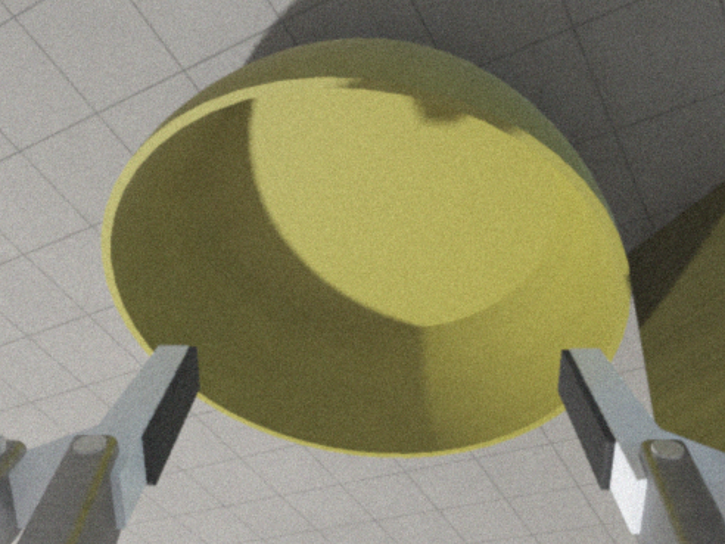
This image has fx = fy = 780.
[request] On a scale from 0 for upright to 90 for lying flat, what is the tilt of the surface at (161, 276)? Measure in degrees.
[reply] 15 degrees
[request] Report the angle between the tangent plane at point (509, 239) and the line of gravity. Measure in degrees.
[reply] 90 degrees
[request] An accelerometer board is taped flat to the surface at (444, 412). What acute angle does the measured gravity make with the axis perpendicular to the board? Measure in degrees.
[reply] 77 degrees
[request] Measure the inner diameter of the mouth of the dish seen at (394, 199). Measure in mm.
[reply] 114 millimetres
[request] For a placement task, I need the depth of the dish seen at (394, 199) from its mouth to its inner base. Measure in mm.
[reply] 37 millimetres
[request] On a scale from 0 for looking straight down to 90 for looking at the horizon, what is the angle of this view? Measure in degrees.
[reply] 44 degrees
